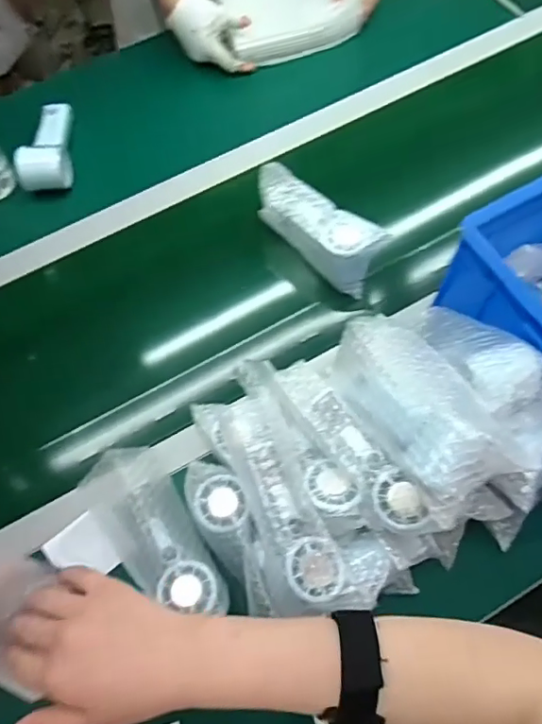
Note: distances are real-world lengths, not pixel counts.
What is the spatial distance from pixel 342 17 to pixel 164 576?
85.4 cm

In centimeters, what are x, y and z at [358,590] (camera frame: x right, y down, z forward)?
(7.6, 19.9, 45.1)

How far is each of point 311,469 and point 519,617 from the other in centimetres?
106.2

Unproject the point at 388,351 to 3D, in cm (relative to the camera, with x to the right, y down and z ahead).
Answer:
(10.7, -0.8, 49.6)

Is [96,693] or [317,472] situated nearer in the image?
[96,693]

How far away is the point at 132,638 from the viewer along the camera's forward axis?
30.0 centimetres

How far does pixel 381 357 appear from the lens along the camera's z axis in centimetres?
49.7

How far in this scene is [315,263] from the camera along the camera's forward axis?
2.295 ft

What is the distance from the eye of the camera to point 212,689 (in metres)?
0.29

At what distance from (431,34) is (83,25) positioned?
104.3cm

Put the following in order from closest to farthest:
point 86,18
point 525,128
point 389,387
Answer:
point 389,387 < point 525,128 < point 86,18

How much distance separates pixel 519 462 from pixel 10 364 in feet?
2.62

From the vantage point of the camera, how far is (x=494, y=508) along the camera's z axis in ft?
1.67

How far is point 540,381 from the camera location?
0.48 meters

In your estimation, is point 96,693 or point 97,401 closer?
point 96,693

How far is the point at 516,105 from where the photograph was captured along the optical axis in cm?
139.7

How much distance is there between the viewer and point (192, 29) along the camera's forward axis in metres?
0.85

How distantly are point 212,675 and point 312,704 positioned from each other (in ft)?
0.19

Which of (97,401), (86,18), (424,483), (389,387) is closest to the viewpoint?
(424,483)

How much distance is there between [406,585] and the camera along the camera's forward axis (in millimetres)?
524

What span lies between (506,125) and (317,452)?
1267 mm

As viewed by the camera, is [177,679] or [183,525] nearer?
[177,679]

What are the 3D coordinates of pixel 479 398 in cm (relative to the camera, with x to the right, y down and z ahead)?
(17.5, 3.3, 45.6)
